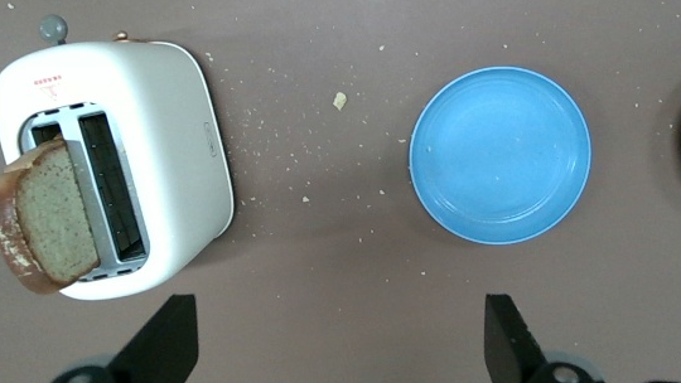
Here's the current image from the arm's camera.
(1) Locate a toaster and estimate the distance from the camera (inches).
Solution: column 174, row 151, 17.1 inches
